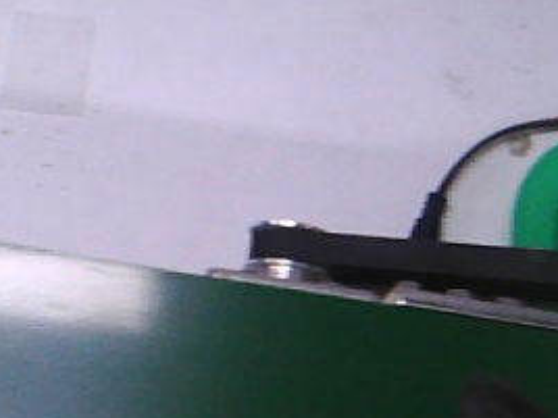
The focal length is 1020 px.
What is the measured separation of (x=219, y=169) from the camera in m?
0.365

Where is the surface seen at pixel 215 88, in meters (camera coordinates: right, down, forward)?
(-0.023, -0.044, 0.375)

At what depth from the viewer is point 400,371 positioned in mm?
280

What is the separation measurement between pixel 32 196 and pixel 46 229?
0.013m

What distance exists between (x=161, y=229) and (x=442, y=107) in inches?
4.47

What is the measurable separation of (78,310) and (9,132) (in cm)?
10.9

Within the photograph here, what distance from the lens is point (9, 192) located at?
0.352 meters

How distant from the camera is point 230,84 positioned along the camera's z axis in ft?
1.236

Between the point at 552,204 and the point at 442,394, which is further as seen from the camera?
the point at 552,204

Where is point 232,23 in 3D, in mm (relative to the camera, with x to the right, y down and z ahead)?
(-18, -70, 386)

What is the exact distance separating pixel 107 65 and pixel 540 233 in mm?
163

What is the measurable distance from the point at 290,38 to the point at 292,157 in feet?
0.159

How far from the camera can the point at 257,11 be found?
389 mm

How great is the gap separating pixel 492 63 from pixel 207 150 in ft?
0.370

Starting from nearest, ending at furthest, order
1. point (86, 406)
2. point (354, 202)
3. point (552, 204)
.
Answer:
point (86, 406) → point (552, 204) → point (354, 202)

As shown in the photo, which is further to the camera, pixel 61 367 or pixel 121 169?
pixel 121 169

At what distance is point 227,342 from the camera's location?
0.910 ft

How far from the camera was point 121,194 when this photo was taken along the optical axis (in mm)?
357

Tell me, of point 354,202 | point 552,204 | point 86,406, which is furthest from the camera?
point 354,202

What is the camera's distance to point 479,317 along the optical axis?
28.7 centimetres

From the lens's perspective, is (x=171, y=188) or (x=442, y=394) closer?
(x=442, y=394)

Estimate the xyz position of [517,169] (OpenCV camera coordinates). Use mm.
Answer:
(84, -14, 376)

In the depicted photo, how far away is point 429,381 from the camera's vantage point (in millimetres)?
280
